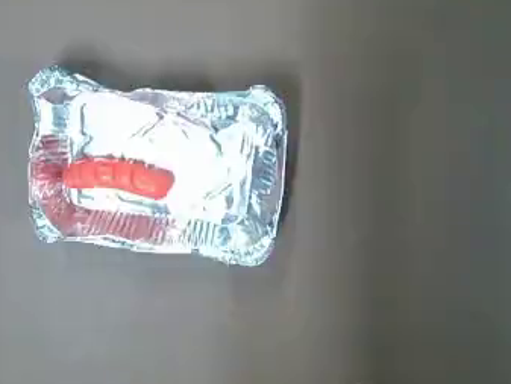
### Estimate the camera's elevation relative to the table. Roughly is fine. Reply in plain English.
The camera is at 55 cm.

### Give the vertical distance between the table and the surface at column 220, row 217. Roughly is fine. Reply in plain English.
Its height is 2 cm.

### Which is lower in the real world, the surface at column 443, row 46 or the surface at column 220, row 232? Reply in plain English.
It's the surface at column 443, row 46.

